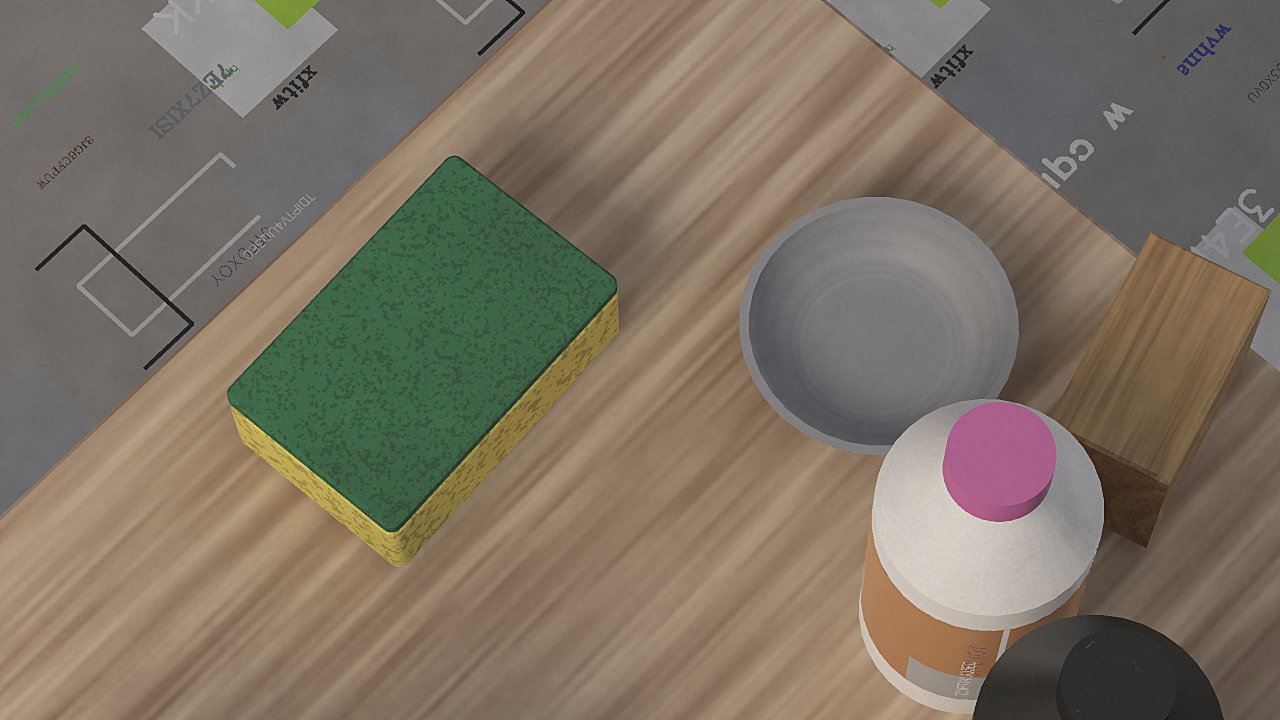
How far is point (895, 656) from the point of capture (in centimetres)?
108.8

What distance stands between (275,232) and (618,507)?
3.010 ft

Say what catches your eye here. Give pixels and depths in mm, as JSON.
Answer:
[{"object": "sponge", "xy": [425, 360], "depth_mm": 1113}, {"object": "bowl", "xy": [875, 321], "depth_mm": 1153}]

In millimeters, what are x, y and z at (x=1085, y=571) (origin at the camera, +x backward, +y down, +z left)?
(-1029, 59, -125)

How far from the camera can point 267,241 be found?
6.635ft

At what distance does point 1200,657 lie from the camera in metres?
1.115

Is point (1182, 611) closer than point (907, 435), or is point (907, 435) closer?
point (907, 435)

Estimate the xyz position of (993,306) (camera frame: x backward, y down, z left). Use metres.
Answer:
(-1.144, -0.017, -0.110)

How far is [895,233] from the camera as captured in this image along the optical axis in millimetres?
1156

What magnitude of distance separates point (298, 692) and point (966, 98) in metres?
1.010

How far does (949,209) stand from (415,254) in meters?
0.174

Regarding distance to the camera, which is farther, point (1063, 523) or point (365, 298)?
point (365, 298)

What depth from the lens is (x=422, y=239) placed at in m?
1.128

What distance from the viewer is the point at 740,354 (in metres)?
1.154

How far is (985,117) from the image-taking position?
6.713ft

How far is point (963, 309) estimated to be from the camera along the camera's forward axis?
115.2 centimetres

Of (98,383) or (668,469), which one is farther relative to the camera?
(98,383)

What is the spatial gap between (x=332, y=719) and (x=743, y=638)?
0.416 ft
